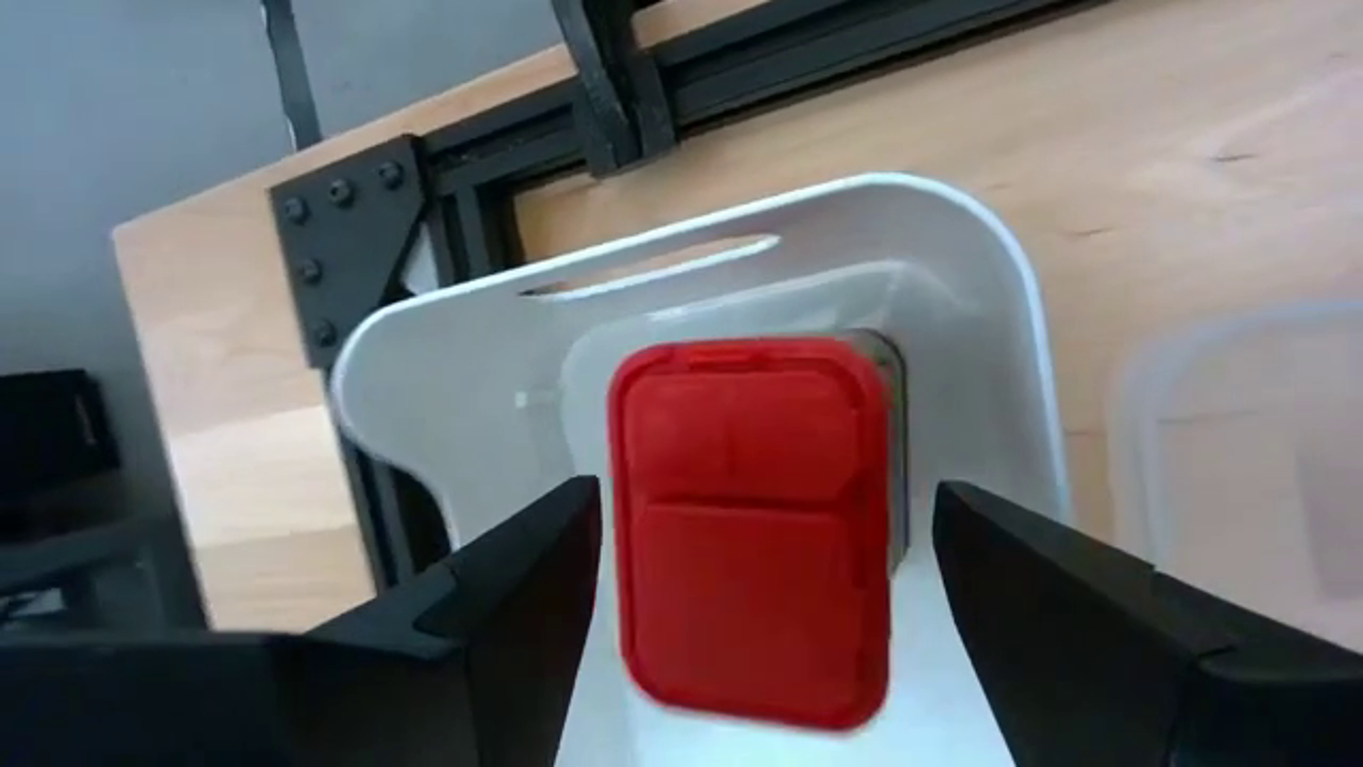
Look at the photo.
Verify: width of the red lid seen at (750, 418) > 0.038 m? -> yes
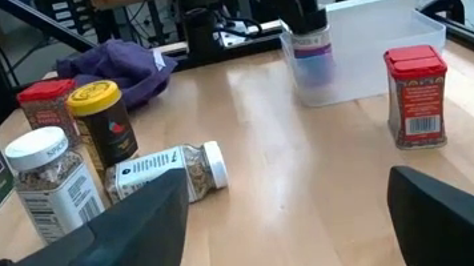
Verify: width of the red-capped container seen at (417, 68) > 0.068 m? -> no
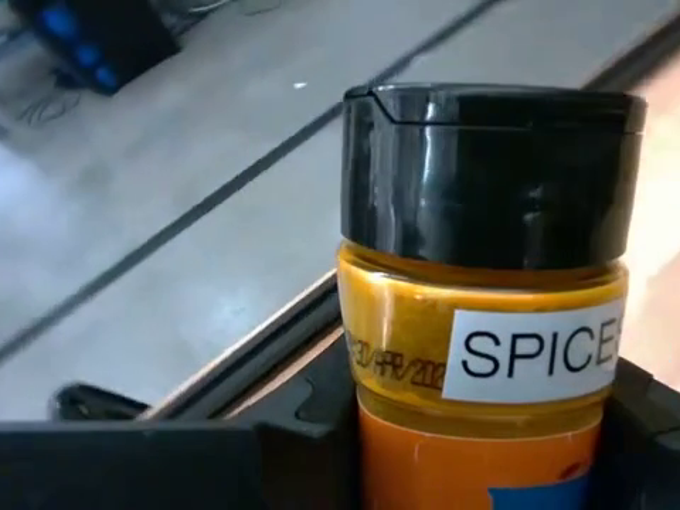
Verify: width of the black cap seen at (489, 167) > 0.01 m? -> yes
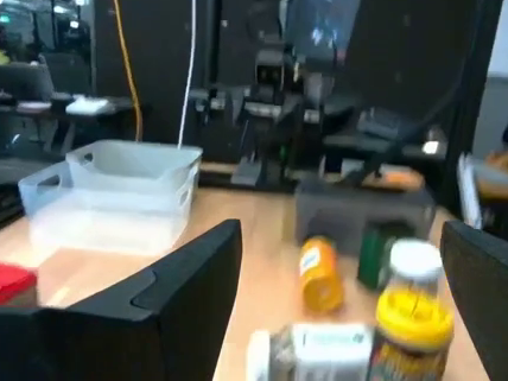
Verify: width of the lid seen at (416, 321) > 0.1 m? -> no
